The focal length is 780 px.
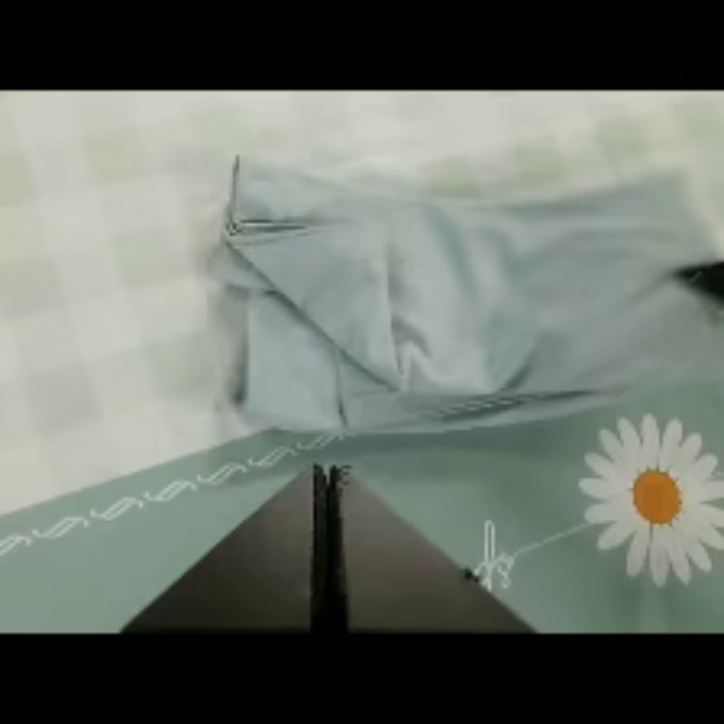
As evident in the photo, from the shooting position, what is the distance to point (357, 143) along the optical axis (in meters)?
0.579

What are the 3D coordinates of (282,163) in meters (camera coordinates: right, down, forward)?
(-0.039, -0.154, 0.564)

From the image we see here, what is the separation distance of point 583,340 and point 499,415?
9.1 centimetres

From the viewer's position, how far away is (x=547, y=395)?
0.563 m

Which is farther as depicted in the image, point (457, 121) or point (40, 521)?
point (457, 121)

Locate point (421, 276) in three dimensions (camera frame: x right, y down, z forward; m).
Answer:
(0.062, -0.072, 0.564)

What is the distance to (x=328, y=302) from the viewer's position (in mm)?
545

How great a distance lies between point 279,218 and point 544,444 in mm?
248

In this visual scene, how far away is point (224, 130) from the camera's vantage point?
561mm

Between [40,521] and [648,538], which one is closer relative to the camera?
[40,521]

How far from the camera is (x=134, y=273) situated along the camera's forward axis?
523 mm

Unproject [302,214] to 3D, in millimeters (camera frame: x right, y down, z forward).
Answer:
(-25, -115, 557)

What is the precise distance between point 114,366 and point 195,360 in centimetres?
5.2

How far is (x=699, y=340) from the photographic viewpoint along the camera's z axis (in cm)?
60.0

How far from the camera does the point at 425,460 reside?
20.98 inches

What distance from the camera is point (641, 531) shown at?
553 mm

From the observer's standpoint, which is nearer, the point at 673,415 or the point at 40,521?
the point at 40,521

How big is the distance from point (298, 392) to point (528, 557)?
0.194 m

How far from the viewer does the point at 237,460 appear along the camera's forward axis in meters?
0.507

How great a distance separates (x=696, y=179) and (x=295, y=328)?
1.180 ft

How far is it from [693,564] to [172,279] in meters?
0.419
